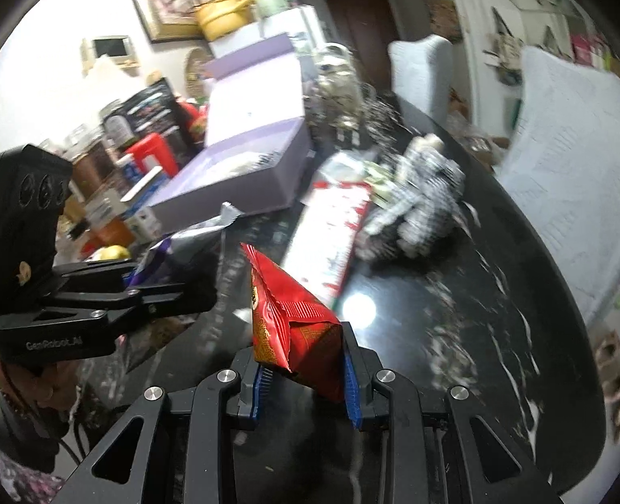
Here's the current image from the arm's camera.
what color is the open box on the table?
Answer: light purple
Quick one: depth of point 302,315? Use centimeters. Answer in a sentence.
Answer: The camera depth at point 302,315 is 9.0 centimetres.
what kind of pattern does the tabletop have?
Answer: it's glossy black with pale, marble-like veins running through it.
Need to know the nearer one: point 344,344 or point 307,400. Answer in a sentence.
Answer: Point 344,344 and point 307,400 differ in depth, and the closer of them is point 344,344.
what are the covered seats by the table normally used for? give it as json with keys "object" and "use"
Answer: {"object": "chair", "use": "sitting on"}
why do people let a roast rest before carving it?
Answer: so it keeps its juices
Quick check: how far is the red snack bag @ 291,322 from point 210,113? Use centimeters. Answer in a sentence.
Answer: Point 210,113 lies at a distance from the red snack bag @ 291,322 of about 58.1 centimetres.
